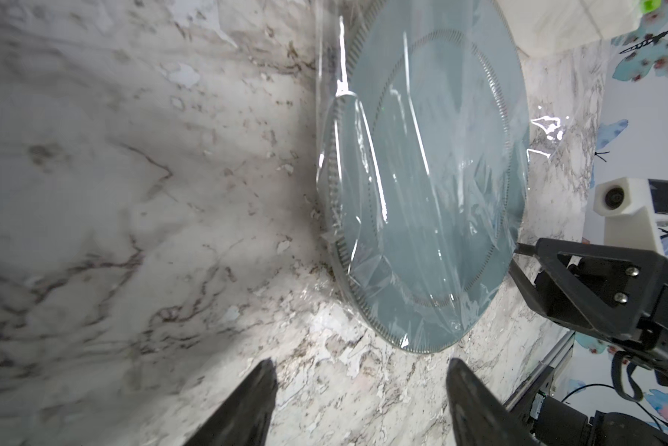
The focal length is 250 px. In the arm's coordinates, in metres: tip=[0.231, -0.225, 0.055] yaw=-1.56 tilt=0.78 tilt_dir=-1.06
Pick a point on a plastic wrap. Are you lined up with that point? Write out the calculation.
Plastic wrap: pixel (424, 121)
Spot straight below the gripper: (301, 324)
Error right in the picture ≈ 0.068 m
Error up in the picture ≈ 0.099 m
Picture right, in the arm's axes = (cos(yaw), sin(yaw)) = (cos(-1.56), sin(-1.56)) = (0.011, -1.000)
Picture up, in the arm's axes = (-sin(yaw), cos(yaw)) = (1.000, 0.011)
Move = error right × picture right + error up × picture up = 0.068 × (0.011, -1.000) + 0.099 × (1.000, 0.011) = (0.100, -0.067) m
New position = tip + move = (0.231, -0.225) + (0.100, -0.067) = (0.331, -0.292) m
Length of the move = √(0.100² + (-0.067)²) = 0.120 m
Lined up (within 0.02 m)? 0.120 ≥ 0.02, so no
